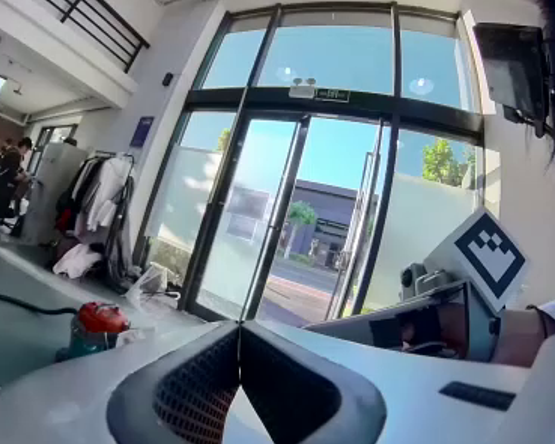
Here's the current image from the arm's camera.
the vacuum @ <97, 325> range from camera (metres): 0.8
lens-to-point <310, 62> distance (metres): 2.4
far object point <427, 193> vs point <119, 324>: point <427, 193>
